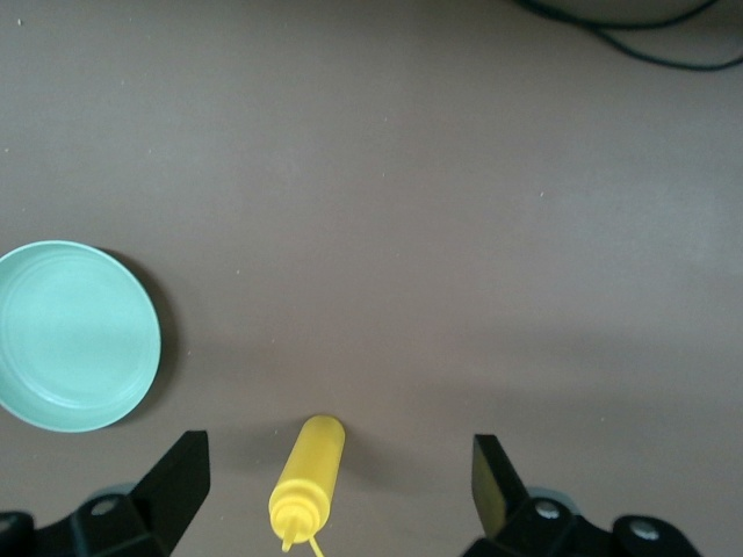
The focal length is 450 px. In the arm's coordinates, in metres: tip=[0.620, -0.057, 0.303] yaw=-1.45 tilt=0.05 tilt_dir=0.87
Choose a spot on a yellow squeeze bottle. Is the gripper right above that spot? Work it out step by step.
Yellow squeeze bottle: at (300, 499)
Spot straight below the gripper: (371, 315)
Error right in the image: about -0.051 m
Error up in the image: about -0.119 m
Image right, in the arm's axes = (cos(yaw), sin(yaw)) = (cos(-1.45), sin(-1.45)) = (0.121, -0.993)
Image up, in the arm's axes = (-sin(yaw), cos(yaw)) = (0.993, 0.121)
Move = error right * image right + error up * image up = -0.051 * (0.121, -0.993) + (-0.119) * (0.993, 0.121) = (-0.124, 0.036) m
Goal = tip + move = (0.620, -0.057) + (-0.124, 0.036) = (0.496, -0.021) m
Length of the move = sqrt((-0.124)^2 + 0.036^2) = 0.129 m
Lined up (within 0.02 m)? 0.129 >= 0.02, so no
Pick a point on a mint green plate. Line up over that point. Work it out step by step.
Mint green plate: at (78, 318)
Spot straight below the gripper: (371, 315)
Error right in the image: about -0.310 m
Error up in the image: about -0.003 m
Image right, in the arm's axes = (cos(yaw), sin(yaw)) = (cos(-1.45), sin(-1.45)) = (0.121, -0.993)
Image up, in the arm's axes = (-sin(yaw), cos(yaw)) = (0.993, 0.121)
Move = error right * image right + error up * image up = -0.310 * (0.121, -0.993) + (-0.003) * (0.993, 0.121) = (-0.040, 0.307) m
Goal = tip + move = (0.620, -0.057) + (-0.040, 0.307) = (0.580, 0.250) m
Length of the move = sqrt((-0.040)^2 + 0.307^2) = 0.310 m
Lined up already (within 0.02 m)? 0.310 >= 0.02, so no
